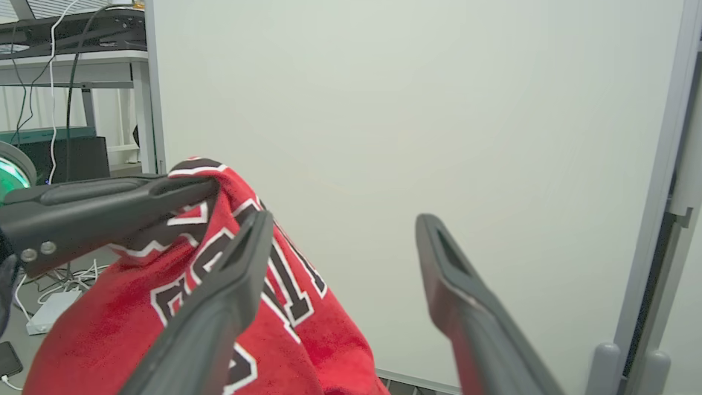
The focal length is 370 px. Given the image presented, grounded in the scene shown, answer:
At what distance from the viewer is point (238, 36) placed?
72.4 centimetres

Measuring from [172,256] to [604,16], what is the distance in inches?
26.13

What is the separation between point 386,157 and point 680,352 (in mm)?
618

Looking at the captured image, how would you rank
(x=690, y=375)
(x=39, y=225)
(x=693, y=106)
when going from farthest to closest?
(x=690, y=375)
(x=693, y=106)
(x=39, y=225)

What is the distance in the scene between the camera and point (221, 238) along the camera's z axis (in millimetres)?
145

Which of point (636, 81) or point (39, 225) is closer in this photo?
point (39, 225)

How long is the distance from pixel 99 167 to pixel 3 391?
141.5cm

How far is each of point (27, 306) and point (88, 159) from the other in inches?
38.85

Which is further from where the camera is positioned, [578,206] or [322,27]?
[322,27]

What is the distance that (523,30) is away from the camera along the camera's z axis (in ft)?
1.88

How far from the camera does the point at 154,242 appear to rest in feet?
0.51

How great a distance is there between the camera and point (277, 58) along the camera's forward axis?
70.9 centimetres

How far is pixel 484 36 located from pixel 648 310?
55.2 centimetres

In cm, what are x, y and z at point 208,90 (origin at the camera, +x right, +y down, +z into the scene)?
(-30.6, -22.8, 77.2)

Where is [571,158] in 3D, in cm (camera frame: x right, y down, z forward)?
(36.0, -6.3, 59.5)

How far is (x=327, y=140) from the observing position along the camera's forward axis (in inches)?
28.11

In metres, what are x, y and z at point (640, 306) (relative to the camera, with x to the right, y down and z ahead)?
(0.502, 0.189, 0.616)

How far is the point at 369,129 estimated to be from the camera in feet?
2.25

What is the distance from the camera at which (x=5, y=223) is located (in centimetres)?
12.0

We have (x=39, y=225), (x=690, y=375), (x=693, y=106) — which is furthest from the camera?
(x=690, y=375)

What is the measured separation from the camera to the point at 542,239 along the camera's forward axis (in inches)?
25.04

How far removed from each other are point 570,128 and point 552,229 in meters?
0.17
